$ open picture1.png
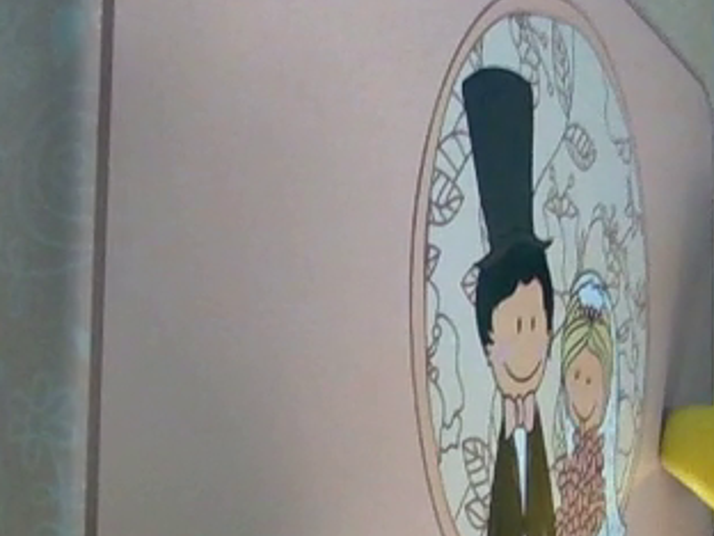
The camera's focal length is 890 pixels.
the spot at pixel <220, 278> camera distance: 3.6 inches
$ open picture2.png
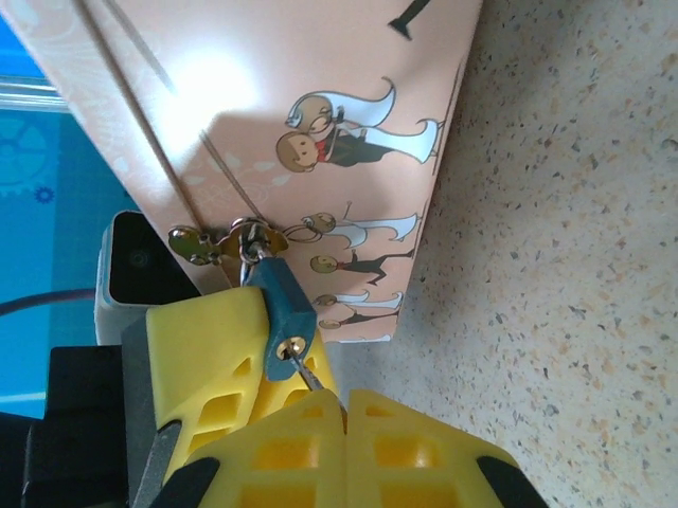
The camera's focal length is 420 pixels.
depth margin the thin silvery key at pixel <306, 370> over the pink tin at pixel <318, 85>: 0.9 inches
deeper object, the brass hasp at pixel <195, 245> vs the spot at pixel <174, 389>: the brass hasp at pixel <195, 245>
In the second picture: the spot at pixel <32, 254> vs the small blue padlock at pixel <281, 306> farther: the spot at pixel <32, 254>
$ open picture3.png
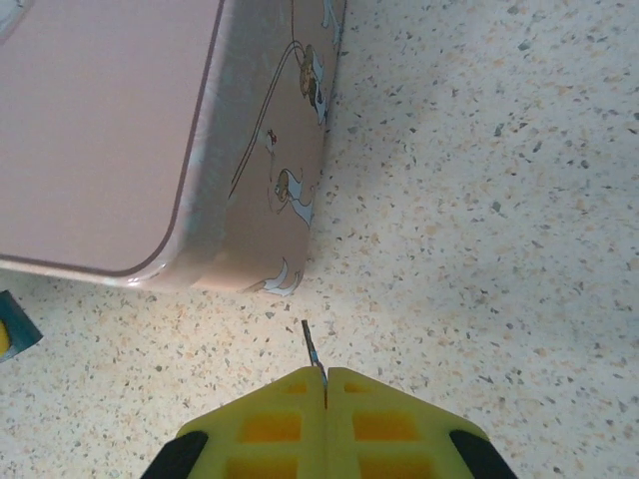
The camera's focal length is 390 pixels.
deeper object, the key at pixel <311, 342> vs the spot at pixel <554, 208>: the key at pixel <311, 342>
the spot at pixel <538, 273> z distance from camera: 5.9 inches
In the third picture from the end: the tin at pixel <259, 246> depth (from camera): 3.8 inches
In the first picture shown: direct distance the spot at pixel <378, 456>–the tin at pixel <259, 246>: 1.4 inches
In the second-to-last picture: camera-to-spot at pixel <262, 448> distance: 2.7 inches
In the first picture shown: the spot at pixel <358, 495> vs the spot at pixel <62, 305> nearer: the spot at pixel <62, 305>
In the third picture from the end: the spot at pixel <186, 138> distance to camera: 3.5 inches
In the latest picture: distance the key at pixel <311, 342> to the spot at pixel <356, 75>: 5.0 inches
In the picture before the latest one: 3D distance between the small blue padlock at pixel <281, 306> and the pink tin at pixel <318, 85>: 2.1 inches
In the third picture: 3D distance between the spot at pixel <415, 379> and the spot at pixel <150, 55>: 5.8 inches
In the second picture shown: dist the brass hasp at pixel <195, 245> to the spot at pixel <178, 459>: 2.4 inches
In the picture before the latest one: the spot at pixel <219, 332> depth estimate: 4.3 inches
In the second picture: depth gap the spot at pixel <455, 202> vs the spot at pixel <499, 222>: 1.3 inches
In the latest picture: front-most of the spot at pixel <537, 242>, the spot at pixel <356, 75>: the spot at pixel <537, 242>
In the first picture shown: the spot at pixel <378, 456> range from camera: 4.6 inches
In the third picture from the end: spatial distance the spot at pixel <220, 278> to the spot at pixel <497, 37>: 3.0 inches
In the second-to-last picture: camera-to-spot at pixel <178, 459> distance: 4.3 inches
